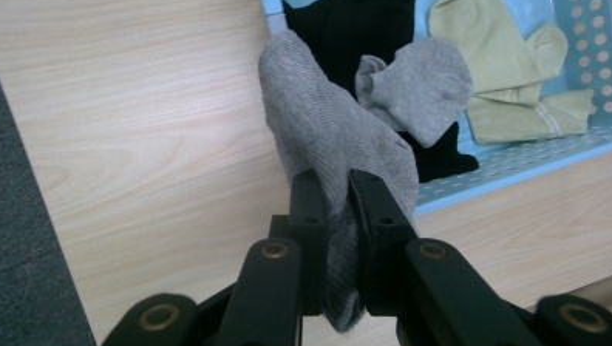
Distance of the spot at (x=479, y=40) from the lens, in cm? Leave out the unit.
30.2
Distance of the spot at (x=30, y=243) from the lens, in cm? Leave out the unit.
84.2
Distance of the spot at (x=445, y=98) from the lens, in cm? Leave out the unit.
28.9
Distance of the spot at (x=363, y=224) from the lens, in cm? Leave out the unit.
8.5
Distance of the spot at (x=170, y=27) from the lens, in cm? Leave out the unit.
26.0
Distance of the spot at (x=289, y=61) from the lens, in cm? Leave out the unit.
10.5
